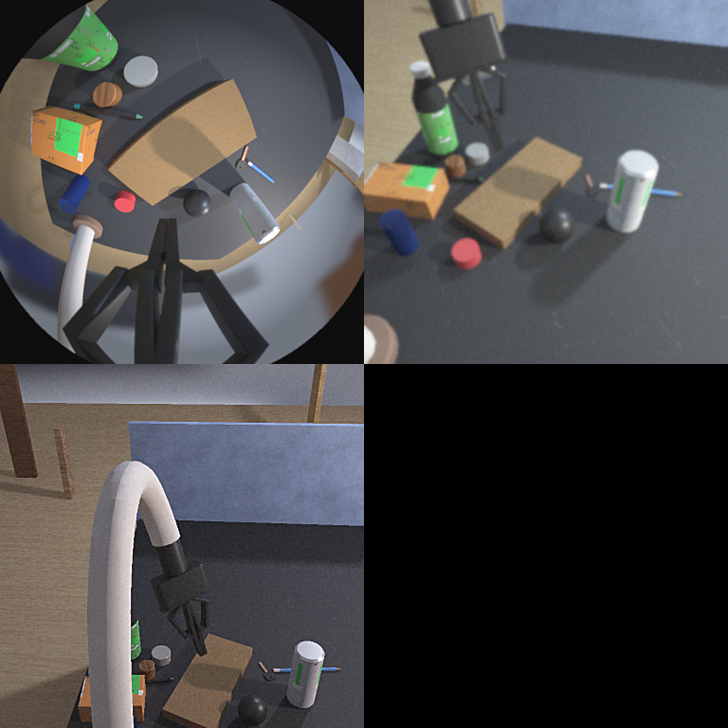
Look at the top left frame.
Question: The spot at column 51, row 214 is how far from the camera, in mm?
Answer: Around 228 mm.

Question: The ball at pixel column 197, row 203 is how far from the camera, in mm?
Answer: Around 211 mm.

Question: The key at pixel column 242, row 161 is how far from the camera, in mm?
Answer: Around 227 mm.

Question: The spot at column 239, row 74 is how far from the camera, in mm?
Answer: Around 131 mm.

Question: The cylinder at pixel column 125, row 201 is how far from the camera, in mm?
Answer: Around 212 mm.

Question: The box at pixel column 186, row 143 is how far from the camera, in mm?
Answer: Around 168 mm.

